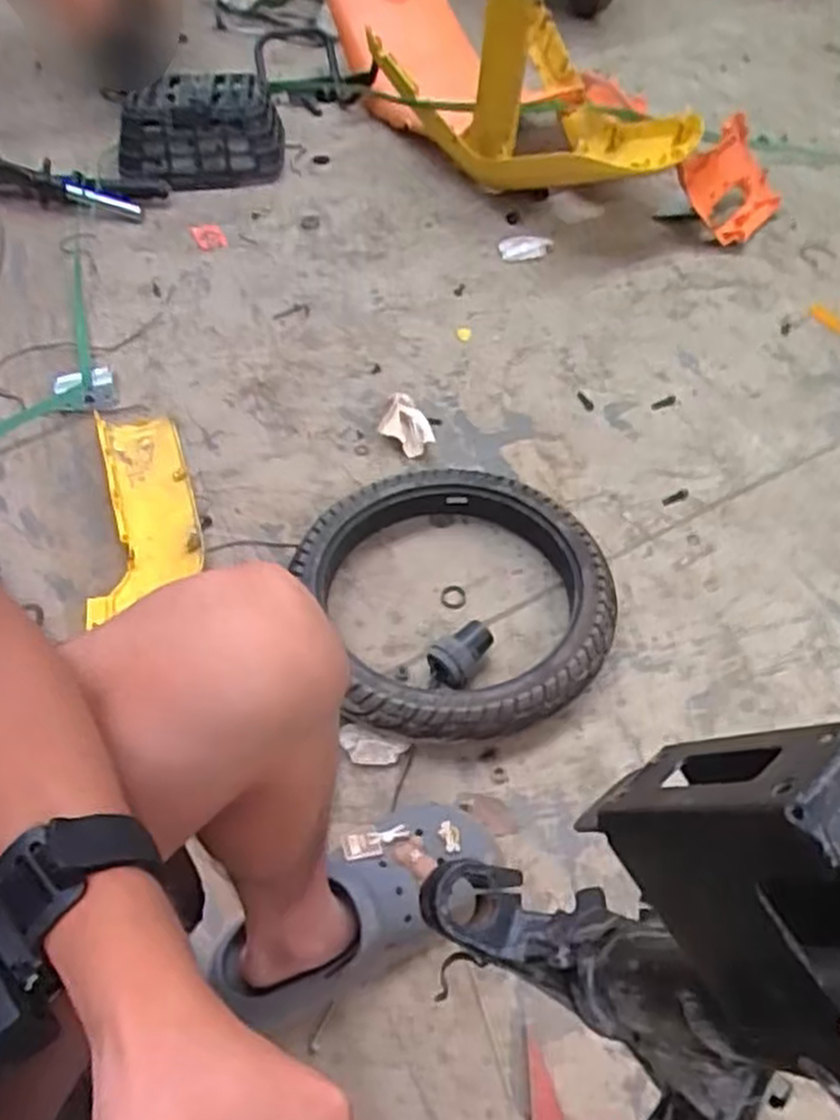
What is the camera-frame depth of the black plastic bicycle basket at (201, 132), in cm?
141.4
